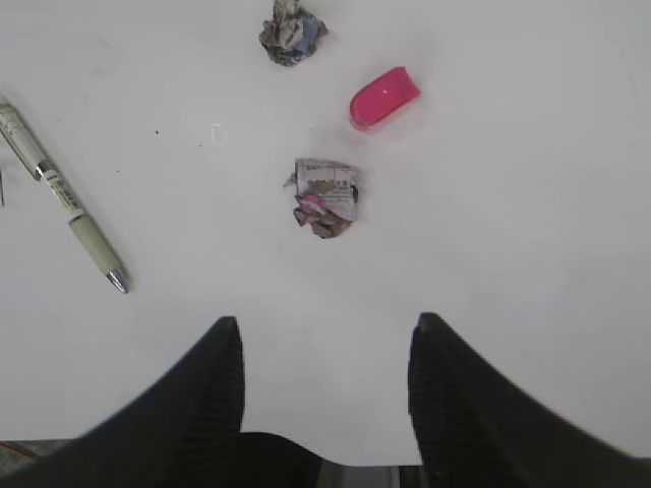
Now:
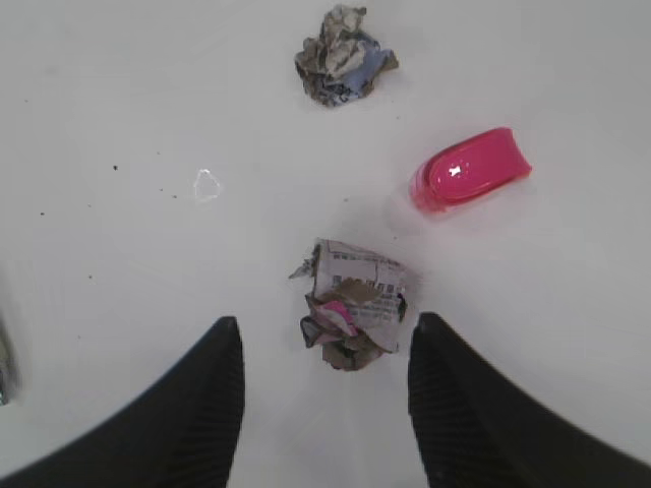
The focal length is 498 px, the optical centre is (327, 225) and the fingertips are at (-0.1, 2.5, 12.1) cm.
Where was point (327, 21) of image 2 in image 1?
[276, 5]
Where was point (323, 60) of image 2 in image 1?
[278, 36]
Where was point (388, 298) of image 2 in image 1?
[344, 189]
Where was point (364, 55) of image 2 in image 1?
[303, 30]
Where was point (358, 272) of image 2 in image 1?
[323, 176]
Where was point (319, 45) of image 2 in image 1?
[273, 25]
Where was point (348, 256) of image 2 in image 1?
[316, 167]
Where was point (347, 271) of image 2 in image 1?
[316, 177]
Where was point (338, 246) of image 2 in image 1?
[309, 161]
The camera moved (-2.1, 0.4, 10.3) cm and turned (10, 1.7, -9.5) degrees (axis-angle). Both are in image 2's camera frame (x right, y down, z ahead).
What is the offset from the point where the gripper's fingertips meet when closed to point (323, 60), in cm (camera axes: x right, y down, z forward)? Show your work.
Match in image 1: (278, 36)
Lens distortion: small
Without the rotation = (278, 36) rotated by (-10, -1.7, 9.5) degrees = (289, 123)
Disparity in y = 123 − 60 = 63 px
Pixels from centre = 123 − 225 = -102 px
Depth = (focal length × move down − pixels from centre × move ahead) / disparity = (498 × 0.4 − (-102) × 10.3) / 63 = (199.2 − (-1050.6)) / 63 = 1249.8 / 63 = 19.8 cm
Right of the camera = (x − centre x) × depth / focal length = (323 − 327) × 19.8 / 498 = -0.2 cm
Down from the camera = (y − centre y) × depth / focal length = (60 − 225) × 19.8 / 498 = -6.6 cm
Offset = (right, down, depth) − fingertips = (-0.2, -6.6, 19.8) − (-0.1, 2.5, 12.1) = (-0.1, -9.1, 7.7) cm
Between the fingers? no
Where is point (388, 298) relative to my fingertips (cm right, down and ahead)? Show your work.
Match in image 1: (344, 189)
Lens distortion: small
Without the rotation = (344, 189) rotated by (-10, -1.7, 9.5) degrees = (328, 278)
Disparity in x = 328 − 388 = -60 px
Pixels from centre = 328 − 327 = 1 px
Depth = (focal length × move right − pixels from centre × move ahead) / disparity = (498 × (-2.1) − 1 × 10.3) / (-60) = (-1045.8 − 10.3) / (-60) = -1056.1 / (-60) = 17.6 cm
Right of the camera = (x − centre x) × depth / focal length = (388 − 327) × 17.6 / 498 = 2.2 cm
Down from the camera = (y − centre y) × depth / focal length = (298 − 225) × 17.6 / 498 = 2.6 cm
Offset = (right, down, depth) − fingertips = (2.2, 2.6, 17.6) − (-0.1, 2.5, 12.1) = (2.3, 0.1, 5.5) cm
Between the fingers? no
